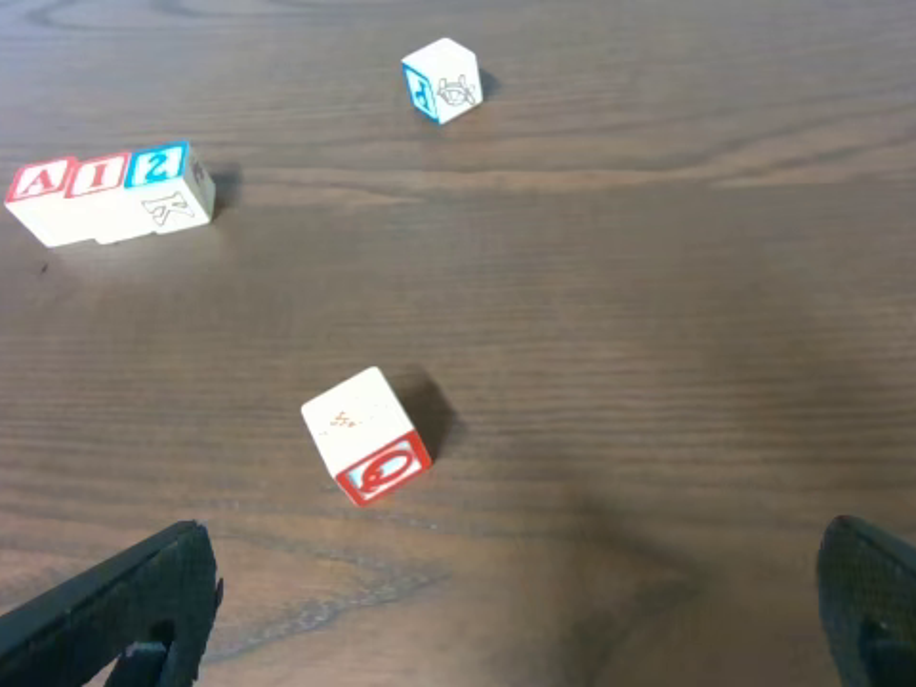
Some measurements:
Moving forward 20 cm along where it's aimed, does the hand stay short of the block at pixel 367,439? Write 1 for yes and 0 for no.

0

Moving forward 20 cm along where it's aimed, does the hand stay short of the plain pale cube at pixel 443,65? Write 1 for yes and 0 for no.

1

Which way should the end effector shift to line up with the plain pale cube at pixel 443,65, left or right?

left

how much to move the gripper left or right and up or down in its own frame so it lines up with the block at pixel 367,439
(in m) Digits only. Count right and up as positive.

-0.046, -0.040

